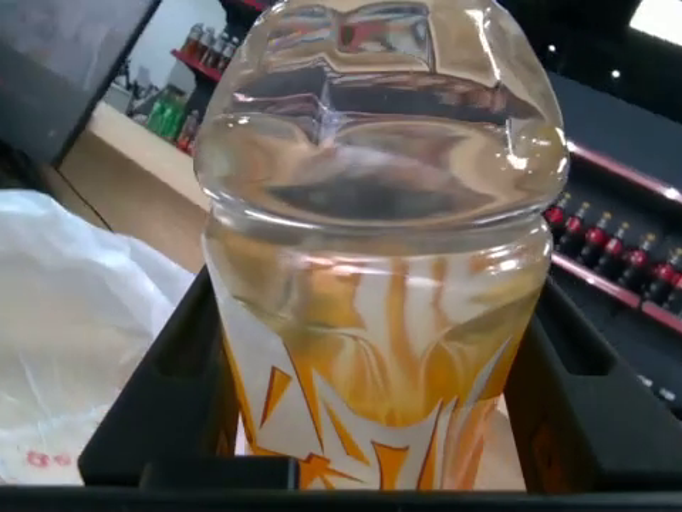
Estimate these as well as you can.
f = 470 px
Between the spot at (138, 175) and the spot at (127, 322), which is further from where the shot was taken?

the spot at (138, 175)

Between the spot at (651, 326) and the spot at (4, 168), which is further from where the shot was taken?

the spot at (651, 326)

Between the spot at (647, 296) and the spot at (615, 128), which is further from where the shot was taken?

the spot at (615, 128)

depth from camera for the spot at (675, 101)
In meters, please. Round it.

2.2 metres

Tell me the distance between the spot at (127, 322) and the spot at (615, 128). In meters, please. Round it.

2.5 metres

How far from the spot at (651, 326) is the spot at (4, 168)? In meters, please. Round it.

2.1 metres

